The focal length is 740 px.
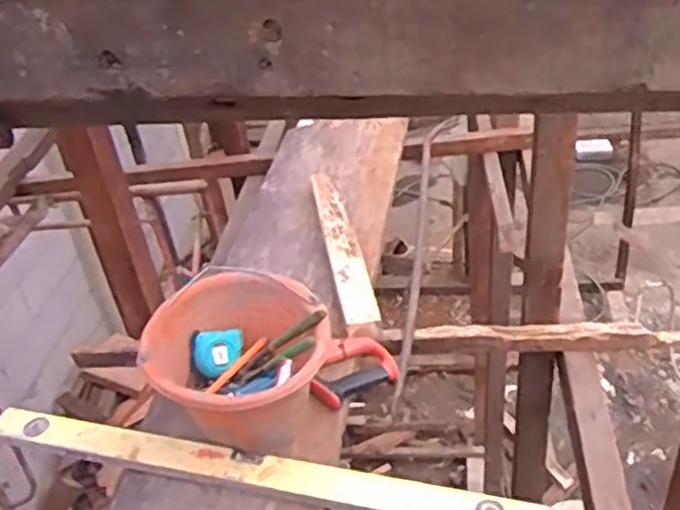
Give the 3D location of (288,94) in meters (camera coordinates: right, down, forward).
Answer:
(-0.017, -0.054, 0.250)

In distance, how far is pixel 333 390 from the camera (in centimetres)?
108.2

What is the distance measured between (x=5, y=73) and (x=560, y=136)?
3.010 feet

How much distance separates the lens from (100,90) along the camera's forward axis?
0.26 metres

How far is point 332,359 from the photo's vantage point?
1147 millimetres

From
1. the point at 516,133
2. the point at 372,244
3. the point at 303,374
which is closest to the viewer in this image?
the point at 303,374

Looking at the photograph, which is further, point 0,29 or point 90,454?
point 90,454

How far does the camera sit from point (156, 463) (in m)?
1.01

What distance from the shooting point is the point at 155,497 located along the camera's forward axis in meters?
0.98

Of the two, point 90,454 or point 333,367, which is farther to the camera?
point 333,367

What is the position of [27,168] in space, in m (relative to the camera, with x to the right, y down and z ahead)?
(-0.838, -0.231, 1.998)

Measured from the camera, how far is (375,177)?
159.2 cm

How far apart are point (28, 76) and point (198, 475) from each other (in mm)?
821

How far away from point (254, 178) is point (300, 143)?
190 millimetres

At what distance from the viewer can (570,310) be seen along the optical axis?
1293 mm

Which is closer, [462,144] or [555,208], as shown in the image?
[555,208]

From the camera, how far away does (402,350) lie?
1.21m

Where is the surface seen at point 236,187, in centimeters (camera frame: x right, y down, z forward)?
(-26.9, -17.5, 194.2)

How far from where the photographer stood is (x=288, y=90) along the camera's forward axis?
249 mm

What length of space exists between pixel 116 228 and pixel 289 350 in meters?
0.42

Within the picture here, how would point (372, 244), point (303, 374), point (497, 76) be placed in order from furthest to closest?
point (372, 244) → point (303, 374) → point (497, 76)

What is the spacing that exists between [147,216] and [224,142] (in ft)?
1.37

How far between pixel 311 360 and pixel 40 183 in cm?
131.7
